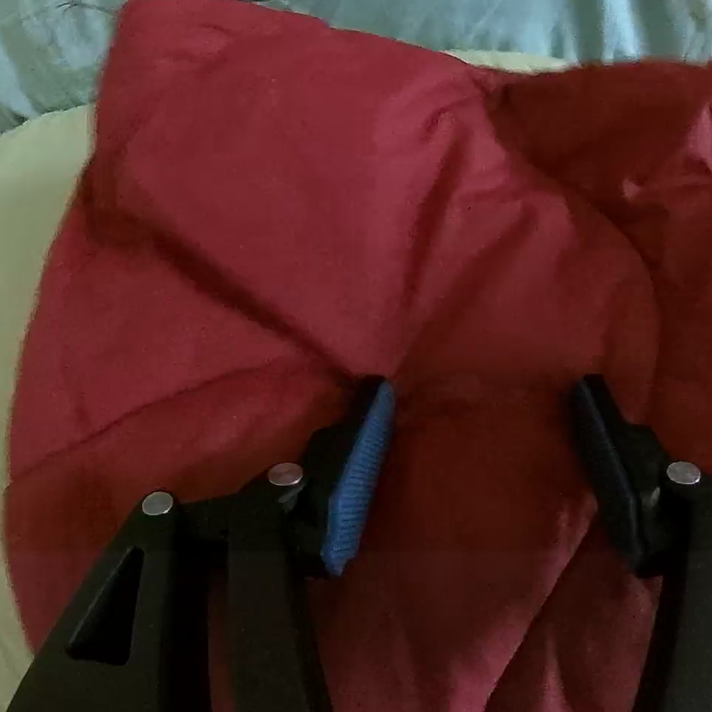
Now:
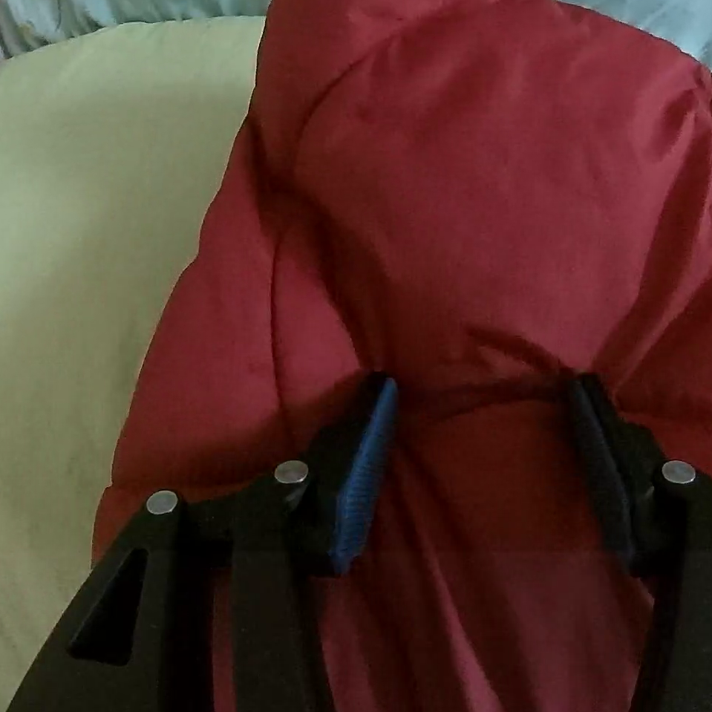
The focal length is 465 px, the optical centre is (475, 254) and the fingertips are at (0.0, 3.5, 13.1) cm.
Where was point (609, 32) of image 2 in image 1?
[369, 46]
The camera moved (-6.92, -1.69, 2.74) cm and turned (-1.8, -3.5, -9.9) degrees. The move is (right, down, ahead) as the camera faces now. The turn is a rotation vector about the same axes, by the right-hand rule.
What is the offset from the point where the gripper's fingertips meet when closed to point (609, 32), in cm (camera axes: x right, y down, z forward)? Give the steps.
In image 1: (369, 46)
Lens distortion: too large to triangulate
Depth by eye ~ 14.8 cm
Right of the camera ~ 4.8 cm
Down from the camera ~ -8.0 cm
From the fingertips = (right, down, depth) - fingertips = (4.8, -8.0, 14.8) - (0.0, 3.5, 13.1) = (4.8, -11.5, 1.7) cm
Between the fingers? no
